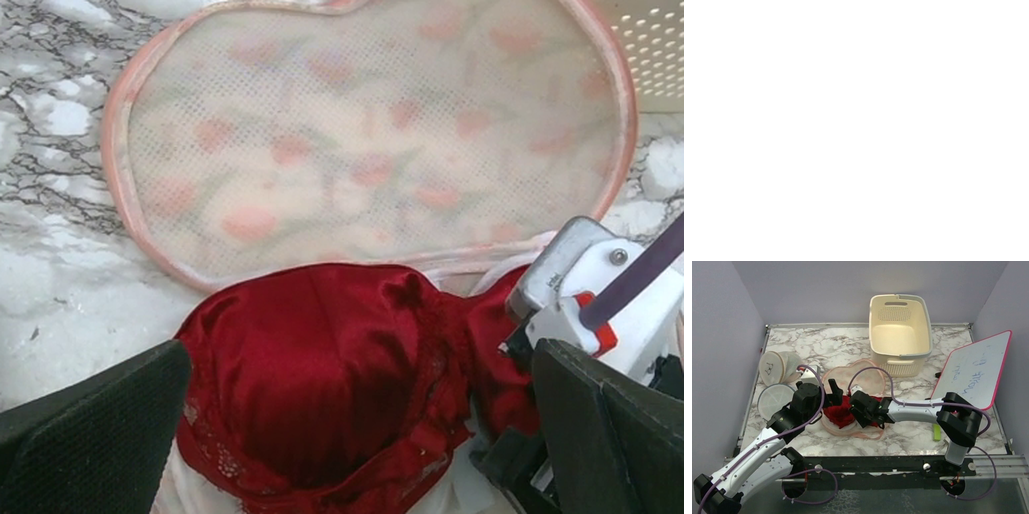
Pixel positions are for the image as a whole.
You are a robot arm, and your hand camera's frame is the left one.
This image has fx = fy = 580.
From the camera, how far is the bra @ (x=324, y=379)? Roughly is fine. -> 11 in
How far back from the lens is the spot at pixel (x=488, y=95)? Roughly is fine. -> 16 in
Say the depth of the spot at pixel (x=683, y=146). Roughly is fine. -> 17 in
Please tell me the depth of the spot at pixel (x=385, y=184) as seen from the camera. Roughly is fine. -> 14 in
Where along the depth axis is the spot at pixel (x=350, y=370), counting from the camera? Roughly is fine. -> 11 in
Can you tell how far the spot at pixel (x=107, y=88) is from the camera? Roughly is fine. -> 13 in
depth from camera for the spot at pixel (x=531, y=291)
Roughly is fine. -> 7 in
How far would I have to move to get from the bra @ (x=324, y=379) to the spot at pixel (x=683, y=146) in a straight line? Roughly is fine. -> 14 in
